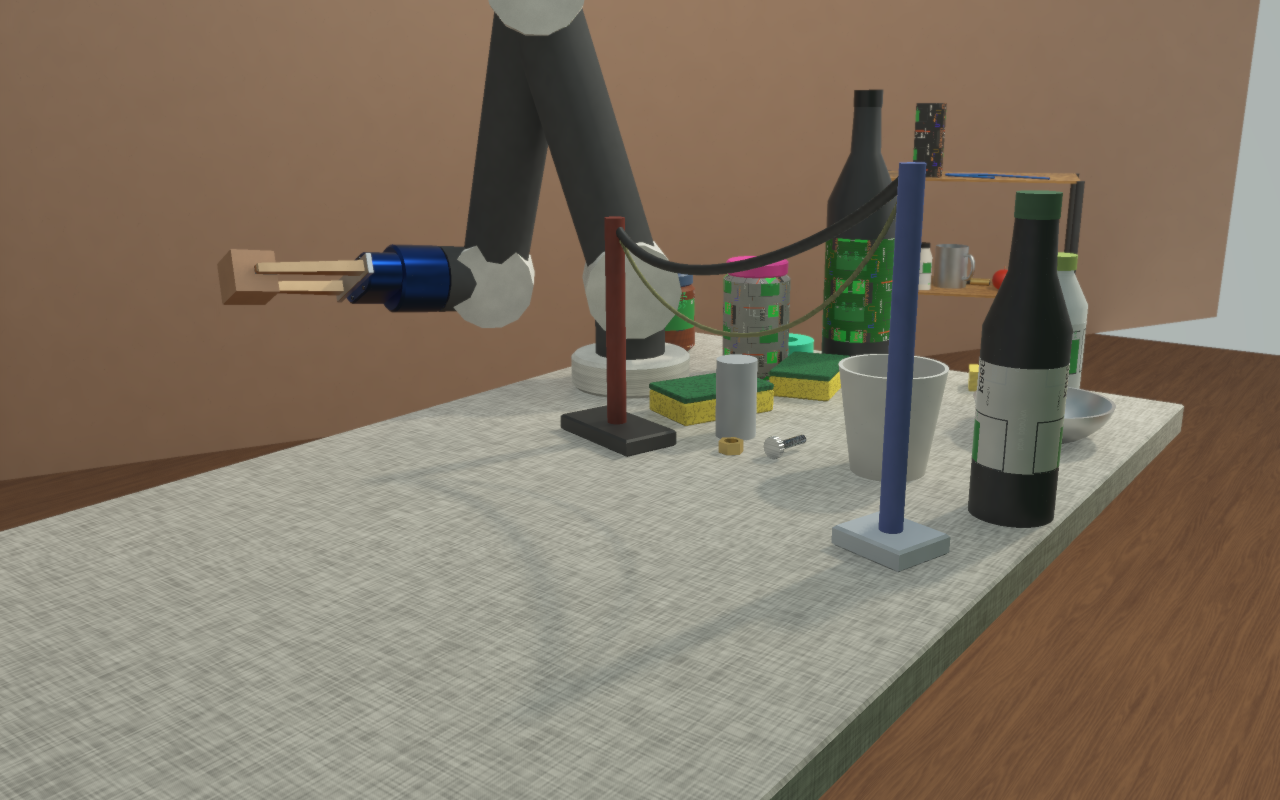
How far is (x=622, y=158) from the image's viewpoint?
3.543ft

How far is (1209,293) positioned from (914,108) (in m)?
2.22

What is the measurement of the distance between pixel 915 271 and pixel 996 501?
196mm

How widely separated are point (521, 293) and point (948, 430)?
0.49 metres

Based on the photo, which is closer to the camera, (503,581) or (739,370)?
(503,581)

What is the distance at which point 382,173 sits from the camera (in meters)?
3.63

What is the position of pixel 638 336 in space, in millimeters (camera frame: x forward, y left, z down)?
(1097, 2, -64)

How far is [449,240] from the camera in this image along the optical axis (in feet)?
12.43

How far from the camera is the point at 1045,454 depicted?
29.76 inches

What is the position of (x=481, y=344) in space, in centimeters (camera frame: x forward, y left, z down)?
(393.3, 57.2, -20.0)

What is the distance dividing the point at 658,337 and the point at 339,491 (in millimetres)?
401

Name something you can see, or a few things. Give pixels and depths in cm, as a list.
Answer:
- jar [757,312]: 114.7 cm
- nut [730,446]: 92.6 cm

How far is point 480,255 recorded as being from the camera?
1.20 metres

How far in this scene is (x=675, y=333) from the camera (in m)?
1.29

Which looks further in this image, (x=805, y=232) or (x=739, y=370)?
(x=805, y=232)

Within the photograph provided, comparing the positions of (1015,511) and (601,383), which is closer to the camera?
(1015,511)

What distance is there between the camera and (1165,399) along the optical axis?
4.16 meters

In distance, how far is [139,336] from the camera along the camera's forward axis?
342.1cm
